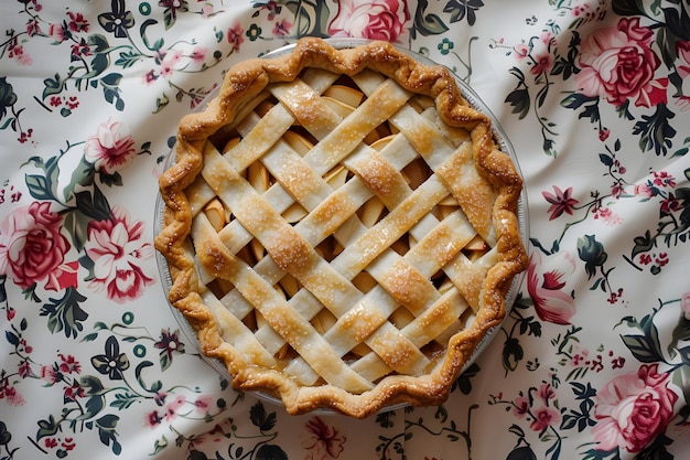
How wide must the gripper open to fit around the pie rim? -> The pie rim: about 9.9in.
Quick one: is the baked pastry under 5in wide? Reply YES or NO. -> NO
What distance separates the pie rim from the camera? -> Its depth is about 27.6in.
Estimate depth: the baked pastry. -> The baked pastry sits about 27.7in away.
